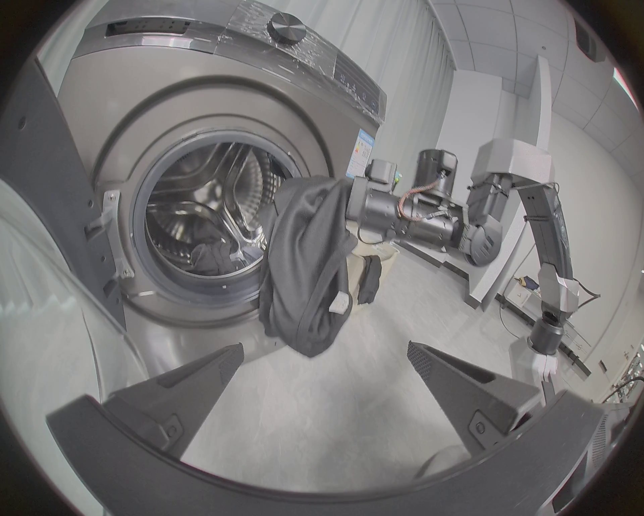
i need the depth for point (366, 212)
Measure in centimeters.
19.4 cm
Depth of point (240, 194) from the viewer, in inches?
21.2 in
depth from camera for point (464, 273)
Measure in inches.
82.2 in
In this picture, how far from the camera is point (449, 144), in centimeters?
174.4 cm
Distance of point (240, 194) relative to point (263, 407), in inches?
26.3 in
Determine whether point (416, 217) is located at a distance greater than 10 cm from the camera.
Yes
